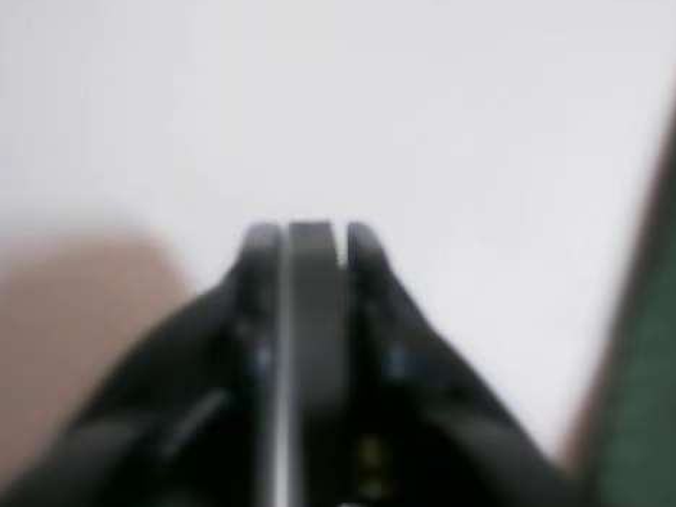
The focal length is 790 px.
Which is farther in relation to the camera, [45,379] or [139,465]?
[45,379]

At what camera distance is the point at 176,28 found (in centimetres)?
17.2

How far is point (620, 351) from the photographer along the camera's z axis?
0.507 feet

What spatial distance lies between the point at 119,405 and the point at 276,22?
0.110 metres

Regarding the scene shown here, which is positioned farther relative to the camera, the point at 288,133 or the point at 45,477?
the point at 288,133

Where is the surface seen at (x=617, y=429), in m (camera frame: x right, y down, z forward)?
(0.054, 0.034, 0.152)

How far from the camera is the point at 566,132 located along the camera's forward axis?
0.162m

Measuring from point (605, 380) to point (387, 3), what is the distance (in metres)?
0.088

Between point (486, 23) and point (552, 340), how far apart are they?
0.216ft

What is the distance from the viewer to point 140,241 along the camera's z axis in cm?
16.5

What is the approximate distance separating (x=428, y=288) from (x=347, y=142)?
3.5cm

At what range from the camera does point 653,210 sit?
0.519 feet

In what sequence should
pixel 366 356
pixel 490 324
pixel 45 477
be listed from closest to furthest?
pixel 45 477, pixel 366 356, pixel 490 324

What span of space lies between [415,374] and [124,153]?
10.4cm

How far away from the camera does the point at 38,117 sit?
17.1cm

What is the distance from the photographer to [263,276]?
0.105 metres

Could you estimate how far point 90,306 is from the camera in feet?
0.538

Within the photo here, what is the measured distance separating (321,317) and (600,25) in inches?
3.94

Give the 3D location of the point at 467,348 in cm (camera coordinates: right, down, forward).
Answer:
(2.6, 1.9, 15.7)

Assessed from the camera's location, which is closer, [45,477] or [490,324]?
[45,477]

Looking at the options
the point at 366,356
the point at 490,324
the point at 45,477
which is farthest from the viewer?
the point at 490,324

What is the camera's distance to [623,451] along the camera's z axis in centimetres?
15.1

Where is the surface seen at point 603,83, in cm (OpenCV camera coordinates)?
(5.3, -3.4, 16.2)
